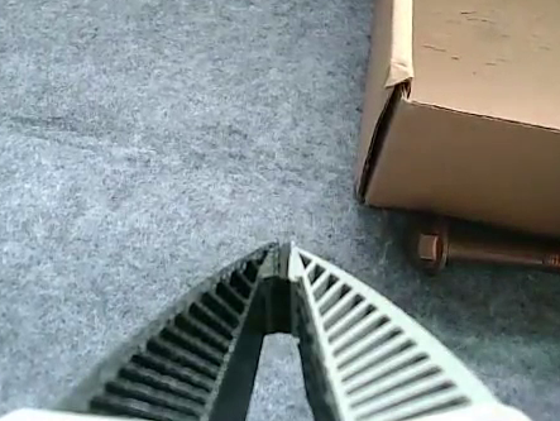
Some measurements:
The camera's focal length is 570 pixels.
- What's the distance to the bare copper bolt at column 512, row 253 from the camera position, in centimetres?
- 17.5 centimetres
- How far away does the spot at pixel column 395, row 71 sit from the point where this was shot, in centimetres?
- 13.8 centimetres
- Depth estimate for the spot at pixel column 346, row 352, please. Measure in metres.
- 0.097 metres
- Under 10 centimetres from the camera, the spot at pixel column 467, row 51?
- no
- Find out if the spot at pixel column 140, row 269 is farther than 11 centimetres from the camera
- yes
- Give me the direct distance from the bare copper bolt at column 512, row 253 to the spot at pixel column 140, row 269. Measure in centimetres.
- 11.2 centimetres
